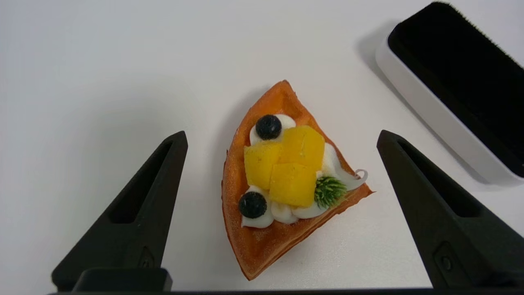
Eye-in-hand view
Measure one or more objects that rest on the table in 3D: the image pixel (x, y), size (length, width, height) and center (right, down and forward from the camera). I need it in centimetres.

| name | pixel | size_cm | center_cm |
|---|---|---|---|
| waffle with fruit | [274, 159] | [7.7, 7.3, 5.6] | [0.3, 1.5, 14.6] |

